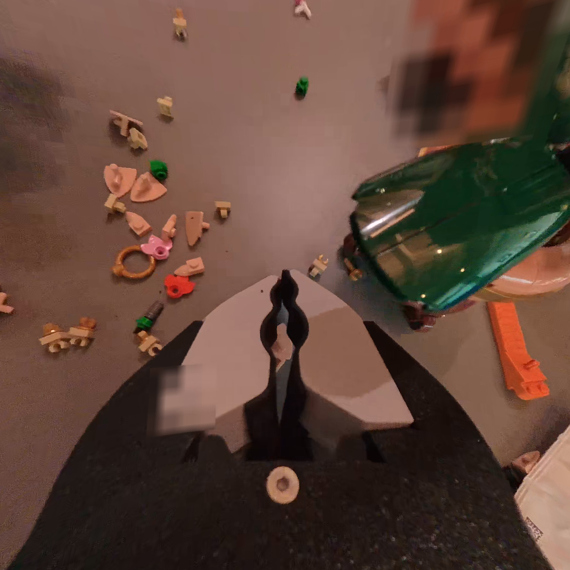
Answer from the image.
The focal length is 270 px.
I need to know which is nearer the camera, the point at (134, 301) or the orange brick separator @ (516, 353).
The point at (134, 301) sits closer.
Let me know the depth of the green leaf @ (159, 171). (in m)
Somewhere near 0.155 meters.
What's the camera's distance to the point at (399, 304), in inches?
That's 6.5 inches.
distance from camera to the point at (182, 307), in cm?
It's about 14.3 centimeters away.
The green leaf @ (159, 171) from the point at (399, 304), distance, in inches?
Roughly 6.3 inches in a straight line.
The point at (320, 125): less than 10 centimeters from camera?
No.
